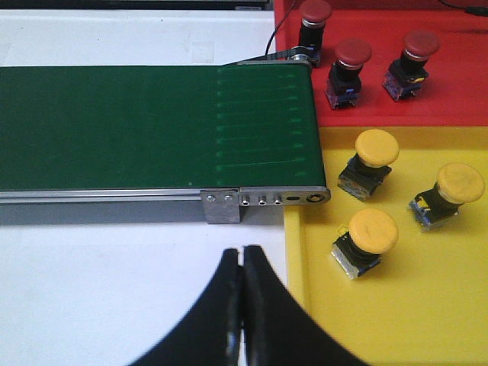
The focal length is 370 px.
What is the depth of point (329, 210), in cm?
39.0
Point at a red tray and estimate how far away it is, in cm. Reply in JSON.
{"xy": [451, 98], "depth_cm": 46.1}
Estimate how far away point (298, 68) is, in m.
0.397
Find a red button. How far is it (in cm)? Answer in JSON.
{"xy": [422, 43], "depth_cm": 40.0}
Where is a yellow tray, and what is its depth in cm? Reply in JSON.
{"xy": [415, 310], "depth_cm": 33.7}
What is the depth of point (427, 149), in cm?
42.4
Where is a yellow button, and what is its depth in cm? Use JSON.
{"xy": [374, 230], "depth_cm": 29.7}
